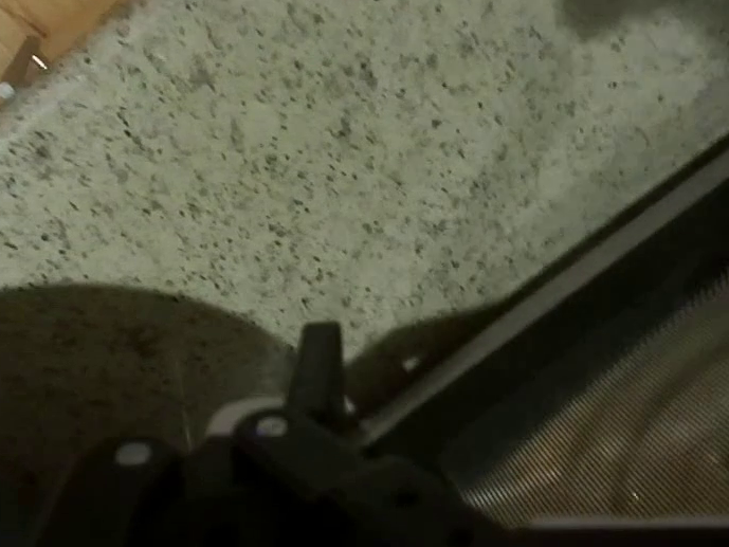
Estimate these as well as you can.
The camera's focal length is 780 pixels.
the point at column 516, row 214 depth (from camera) - 0.426 m.
the point at column 68, row 438 depth (from camera) - 0.398 m.
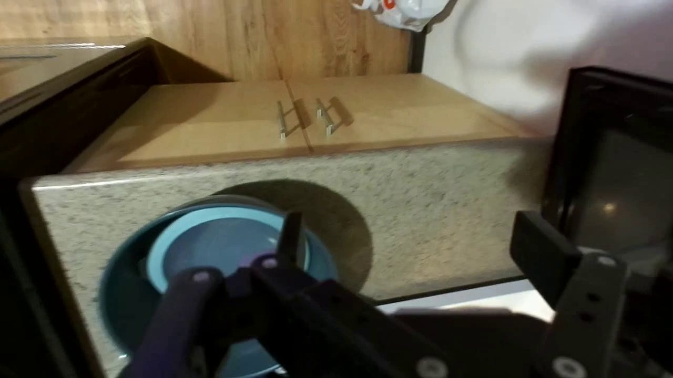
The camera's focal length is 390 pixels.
the point at column 106, row 53 depth (from camera) - 0.916 m.
the point at column 320, row 212 depth (from camera) - 0.613 m.
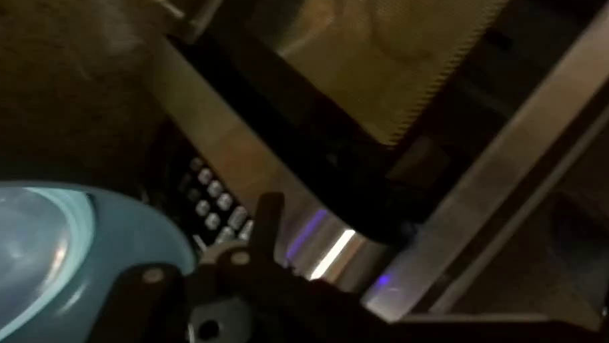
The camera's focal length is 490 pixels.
the point at column 0, row 341 depth (from camera) - 0.441 m.
the point at column 203, row 318 depth (from camera) - 0.113 m.
